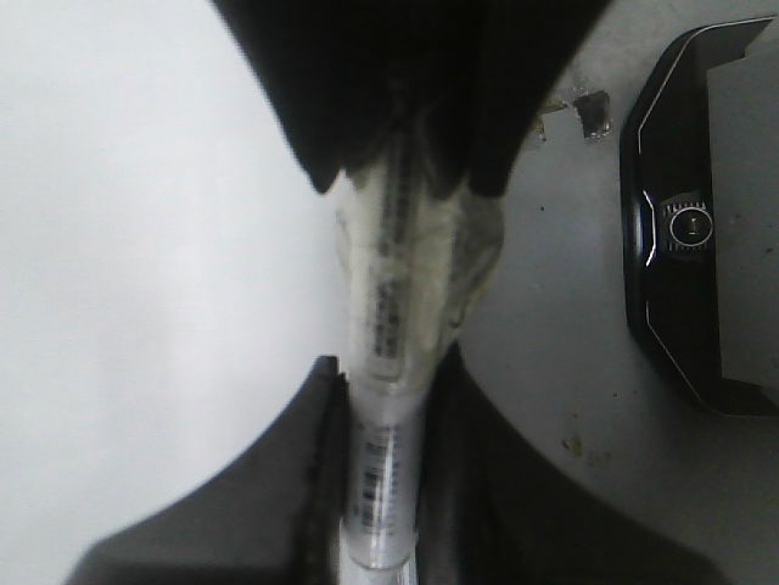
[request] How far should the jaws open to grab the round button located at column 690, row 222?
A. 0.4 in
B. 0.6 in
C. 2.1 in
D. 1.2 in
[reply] C
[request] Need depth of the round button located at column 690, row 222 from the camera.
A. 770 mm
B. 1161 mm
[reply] A
